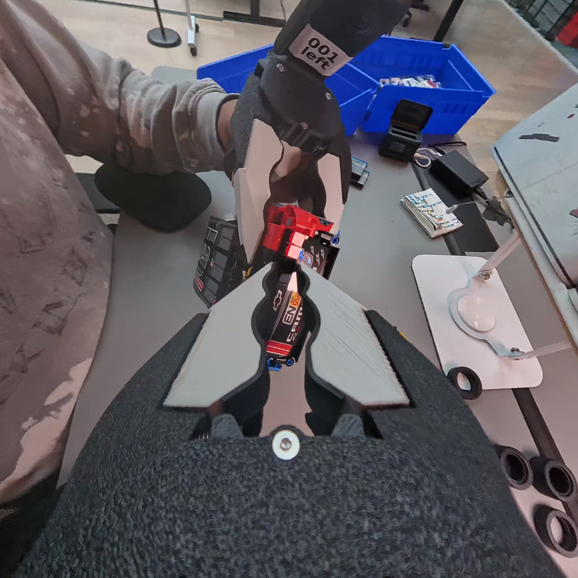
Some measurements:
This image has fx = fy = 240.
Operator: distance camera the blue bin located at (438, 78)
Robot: Roughly 0.670 metres
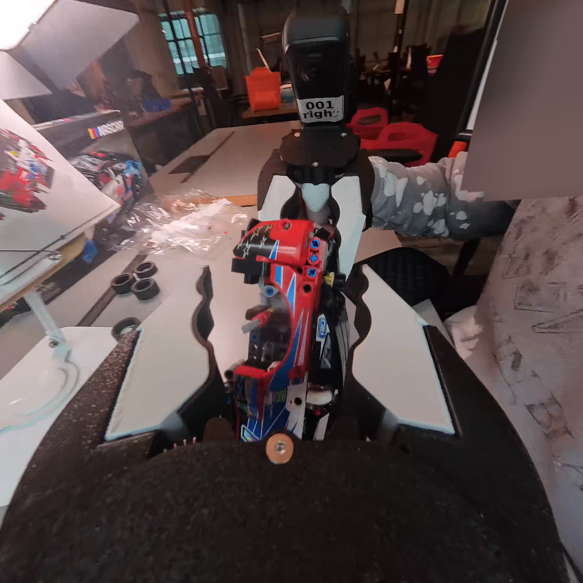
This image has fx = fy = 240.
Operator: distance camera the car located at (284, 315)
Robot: Roughly 0.134 metres
